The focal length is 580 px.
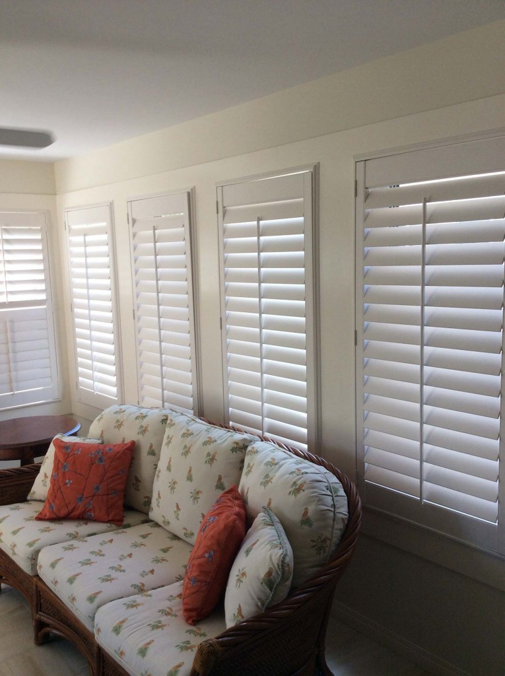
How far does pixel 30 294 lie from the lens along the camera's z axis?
4.36m

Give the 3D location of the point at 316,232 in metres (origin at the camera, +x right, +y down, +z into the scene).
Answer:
(0.28, -0.46, 2.53)

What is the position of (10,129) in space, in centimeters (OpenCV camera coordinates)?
(-136, -117, 325)

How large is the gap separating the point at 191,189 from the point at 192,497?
1646 millimetres

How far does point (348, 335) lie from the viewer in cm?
246

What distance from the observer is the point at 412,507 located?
2.26 meters

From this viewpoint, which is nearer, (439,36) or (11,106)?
(439,36)

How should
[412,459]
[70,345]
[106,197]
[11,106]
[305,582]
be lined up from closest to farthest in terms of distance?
[305,582]
[412,459]
[11,106]
[106,197]
[70,345]

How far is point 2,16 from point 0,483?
2.17 metres

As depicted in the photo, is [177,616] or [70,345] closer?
[177,616]

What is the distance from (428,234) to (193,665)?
62.8 inches

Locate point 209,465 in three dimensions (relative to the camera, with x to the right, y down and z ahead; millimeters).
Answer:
(-184, 547, 2484)

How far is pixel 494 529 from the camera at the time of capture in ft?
6.61

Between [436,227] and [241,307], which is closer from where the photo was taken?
[436,227]

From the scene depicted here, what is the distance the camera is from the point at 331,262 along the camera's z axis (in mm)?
2494

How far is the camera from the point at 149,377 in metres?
3.73

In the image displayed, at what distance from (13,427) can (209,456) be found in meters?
1.73

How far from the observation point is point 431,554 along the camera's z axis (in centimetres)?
223

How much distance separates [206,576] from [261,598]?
276 millimetres

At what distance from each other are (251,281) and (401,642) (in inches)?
67.5

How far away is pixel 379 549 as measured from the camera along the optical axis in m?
2.45

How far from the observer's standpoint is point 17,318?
4297 mm

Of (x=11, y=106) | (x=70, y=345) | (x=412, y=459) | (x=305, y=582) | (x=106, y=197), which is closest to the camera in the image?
(x=305, y=582)
